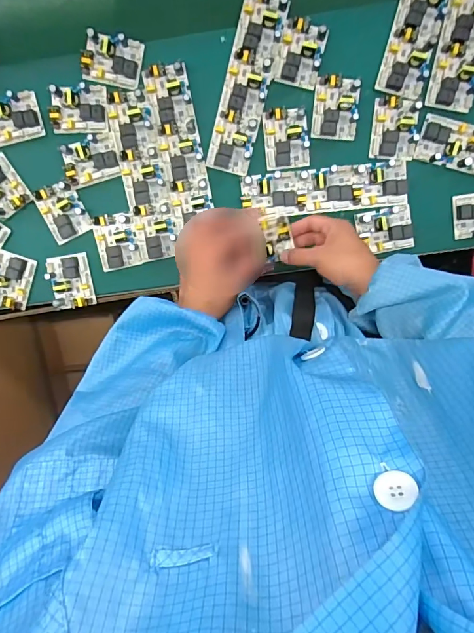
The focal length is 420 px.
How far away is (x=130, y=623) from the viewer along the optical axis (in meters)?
0.202

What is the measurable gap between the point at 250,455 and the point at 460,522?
0.404 feet

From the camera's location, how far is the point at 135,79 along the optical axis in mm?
601

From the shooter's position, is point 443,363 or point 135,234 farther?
point 135,234

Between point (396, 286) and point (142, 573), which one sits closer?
point (142, 573)

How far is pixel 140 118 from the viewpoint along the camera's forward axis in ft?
2.002

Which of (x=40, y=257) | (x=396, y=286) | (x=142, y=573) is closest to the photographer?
(x=142, y=573)

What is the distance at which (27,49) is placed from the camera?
0.620m

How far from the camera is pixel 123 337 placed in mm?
486

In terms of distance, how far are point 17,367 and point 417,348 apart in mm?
749

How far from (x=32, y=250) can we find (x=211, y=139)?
0.325 m

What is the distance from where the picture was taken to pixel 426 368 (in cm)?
31.7

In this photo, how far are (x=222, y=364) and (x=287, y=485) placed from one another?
0.120m

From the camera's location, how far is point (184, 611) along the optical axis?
0.203 meters

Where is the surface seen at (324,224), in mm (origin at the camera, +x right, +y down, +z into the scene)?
(107, -113, 517)

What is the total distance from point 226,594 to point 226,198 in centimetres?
52.3

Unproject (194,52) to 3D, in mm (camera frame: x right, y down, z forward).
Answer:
(-61, -379, 603)

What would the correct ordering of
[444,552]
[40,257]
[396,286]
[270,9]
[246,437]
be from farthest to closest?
[40,257] > [270,9] > [396,286] > [246,437] > [444,552]

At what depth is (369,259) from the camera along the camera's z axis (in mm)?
477

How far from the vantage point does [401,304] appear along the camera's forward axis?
0.433m

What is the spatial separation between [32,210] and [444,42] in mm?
640

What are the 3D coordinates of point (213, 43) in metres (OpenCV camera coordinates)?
(-0.033, -0.389, 0.600)
